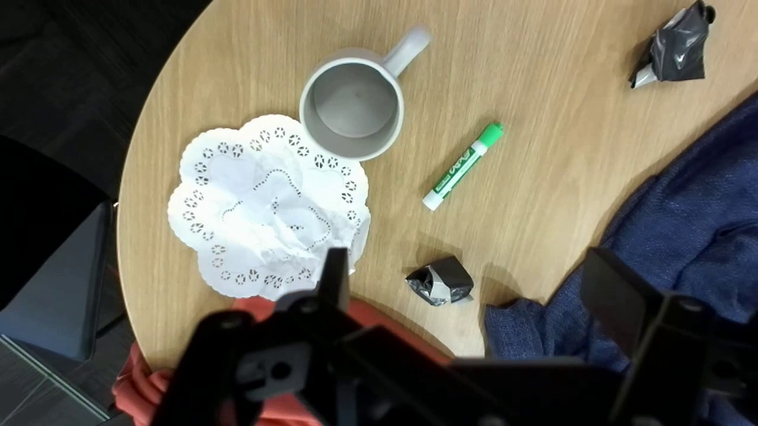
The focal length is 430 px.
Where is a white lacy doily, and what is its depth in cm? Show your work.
Pixel: (266, 207)
Edges: (175, 233), (367, 181)
Apparent size = √((367 − 175)² + (233 − 181)²) = 199 px
Actual size ≈ 23.5 cm
Depth = focal length × actual size / apparent size = 430 × 23.5 / 199 = 50.8 cm
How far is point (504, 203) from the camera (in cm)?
50.4
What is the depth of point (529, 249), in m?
0.53
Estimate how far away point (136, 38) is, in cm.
113.4
